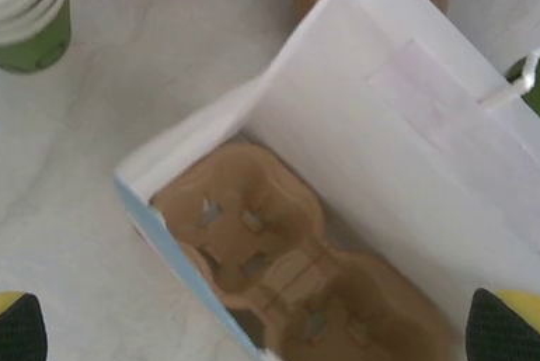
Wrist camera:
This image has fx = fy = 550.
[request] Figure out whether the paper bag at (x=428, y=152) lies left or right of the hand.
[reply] Right.
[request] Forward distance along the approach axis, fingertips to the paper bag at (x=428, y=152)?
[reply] 141 millimetres.
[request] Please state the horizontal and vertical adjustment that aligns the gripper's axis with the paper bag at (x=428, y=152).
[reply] Right by 77 millimetres / down by 50 millimetres.
